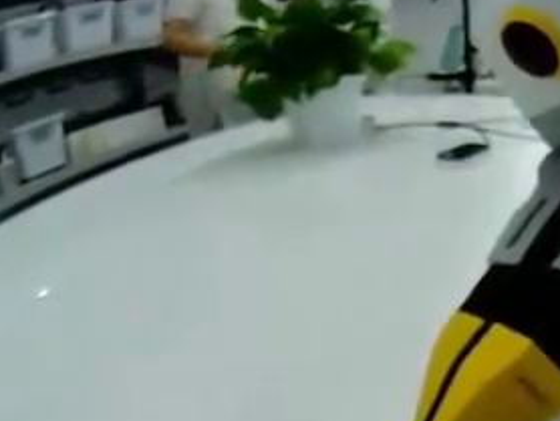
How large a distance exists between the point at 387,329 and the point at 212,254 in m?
0.193

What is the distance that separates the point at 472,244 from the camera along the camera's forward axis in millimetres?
303

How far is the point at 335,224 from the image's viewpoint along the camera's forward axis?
0.390 m

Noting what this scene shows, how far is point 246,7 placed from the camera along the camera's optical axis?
0.743 m

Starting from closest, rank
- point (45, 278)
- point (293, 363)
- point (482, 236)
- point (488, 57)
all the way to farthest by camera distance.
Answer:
point (488, 57) < point (293, 363) < point (482, 236) < point (45, 278)

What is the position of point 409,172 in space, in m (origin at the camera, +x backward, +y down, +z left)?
(-0.530, -0.052, -0.163)

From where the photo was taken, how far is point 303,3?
697 mm

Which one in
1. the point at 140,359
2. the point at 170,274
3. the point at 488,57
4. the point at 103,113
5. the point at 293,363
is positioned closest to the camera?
the point at 488,57

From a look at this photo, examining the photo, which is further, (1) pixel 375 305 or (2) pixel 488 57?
(1) pixel 375 305

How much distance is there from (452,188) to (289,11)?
461mm

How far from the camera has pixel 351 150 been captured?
71.8cm

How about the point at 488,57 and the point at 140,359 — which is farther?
the point at 140,359

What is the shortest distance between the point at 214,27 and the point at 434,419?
157.1 cm

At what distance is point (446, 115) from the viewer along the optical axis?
1.014 meters

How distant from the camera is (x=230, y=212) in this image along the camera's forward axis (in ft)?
1.585

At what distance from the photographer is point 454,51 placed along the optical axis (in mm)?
1872

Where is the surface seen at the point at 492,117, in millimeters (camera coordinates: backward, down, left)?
(-972, -255, -514)

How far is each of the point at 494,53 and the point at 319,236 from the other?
251mm

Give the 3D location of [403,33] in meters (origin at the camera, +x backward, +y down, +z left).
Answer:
(-4.854, -2.250, -1.368)

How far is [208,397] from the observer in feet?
0.649

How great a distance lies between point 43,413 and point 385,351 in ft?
0.672

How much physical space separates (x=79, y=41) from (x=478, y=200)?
214.9cm
